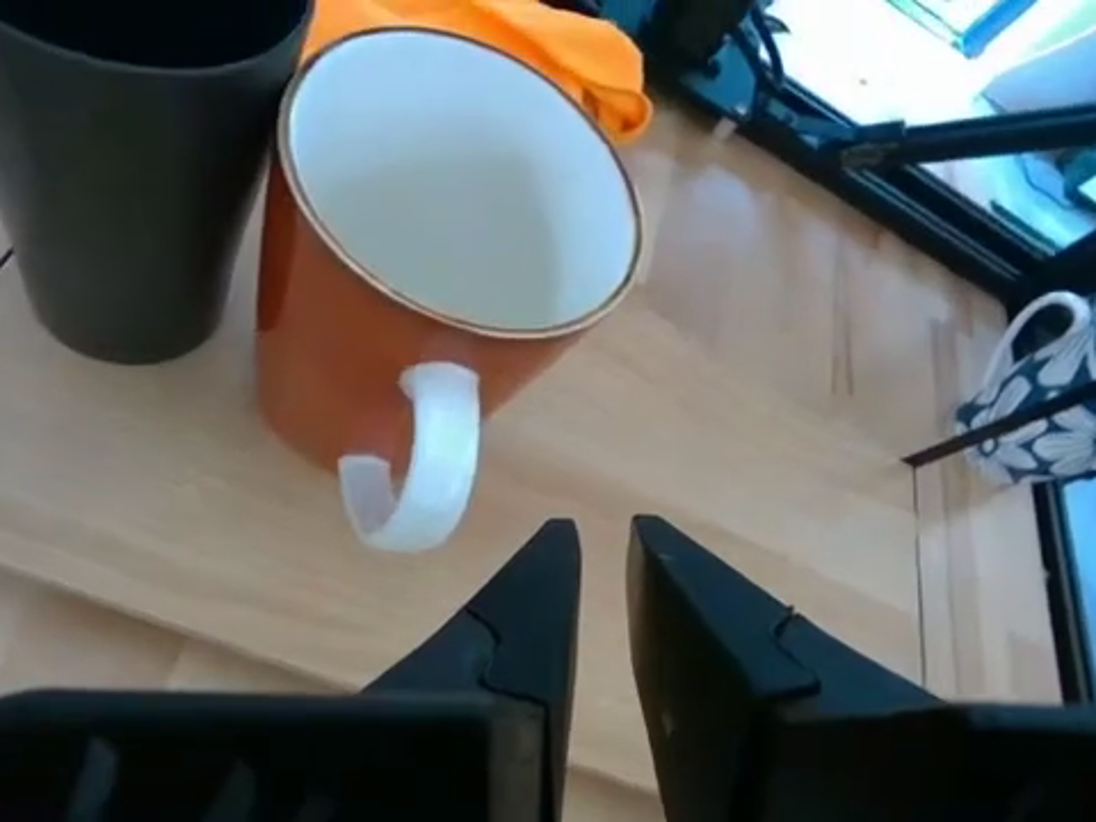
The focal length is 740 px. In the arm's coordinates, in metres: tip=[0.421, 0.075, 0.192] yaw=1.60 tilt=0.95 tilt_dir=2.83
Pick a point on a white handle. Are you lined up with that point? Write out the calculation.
White handle: at (405, 524)
Where the gripper would land if lowered vertically: (328, 721)
Gap right in the image ≈ -0.013 m (measured parallel to the ground, though from here the point appears right of the landing spot)
Gap up in the image ≈ 0.024 m
Image right, in the arm's axes = (cos(yaw), sin(yaw)) = (cos(1.60), sin(1.60)) = (-0.029, 1.000)
Image up, in the arm's axes = (-sin(yaw), cos(yaw)) = (-1.000, -0.029)
Move = gap right · image right + gap up · image up = -0.013 · (-0.029, 1.000) + 0.024 · (-1.000, -0.029) = (-0.024, -0.014) m
New position = tip + move = (0.421, 0.075) + (-0.024, -0.014) = (0.397, 0.061) m
Distance to move = √((-0.024)² + (-0.014)²) = 0.028 m
Lined up (within 0.02 m)? 0.028 ≥ 0.02, so no
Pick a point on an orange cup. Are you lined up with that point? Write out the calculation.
Orange cup: at (512, 183)
Where the gripper would land if lowered vertically: (328, 721)
Gap right in the image ≈ 0.005 m
Gap up in the image ≈ 0.127 m
Image right, in the arm's axes = (cos(yaw), sin(yaw)) = (cos(1.60), sin(1.60)) = (-0.029, 1.000)
Image up, in the arm's axes = (-sin(yaw), cos(yaw)) = (-1.000, -0.029)
Move = gap right · image right + gap up · image up = 0.005 · (-0.029, 1.000) + 0.127 · (-1.000, -0.029) = (-0.127, 0.001) m
New position = tip + move = (0.421, 0.075) + (-0.127, 0.001) = (0.294, 0.076) m
Distance to move = √((-0.127)² + 0.001²) = 0.127 m
Lined up (within 0.02 m)? 0.127 ≥ 0.02, so no
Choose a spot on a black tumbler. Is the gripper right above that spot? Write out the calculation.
Black tumbler: at (110, 92)
Where the gripper would land if lowered vertically: (328, 721)
Gap right in the image ≈ -0.088 m
Gap up in the image ≈ 0.082 m
Image right, in the arm's axes = (cos(yaw), sin(yaw)) = (cos(1.60), sin(1.60)) = (-0.029, 1.000)
Image up, in the arm's axes = (-sin(yaw), cos(yaw)) = (-1.000, -0.029)
Move = gap right · image right + gap up · image up = -0.088 · (-0.029, 1.000) + 0.082 · (-1.000, -0.029) = (-0.079, -0.090) m
New position = tip + move = (0.421, 0.075) + (-0.079, -0.090) = (0.342, -0.015) m
Distance to move = √((-0.079)² + (-0.090)²) = 0.120 m
Lined up (within 0.02 m)? 0.120 ≥ 0.02, so no
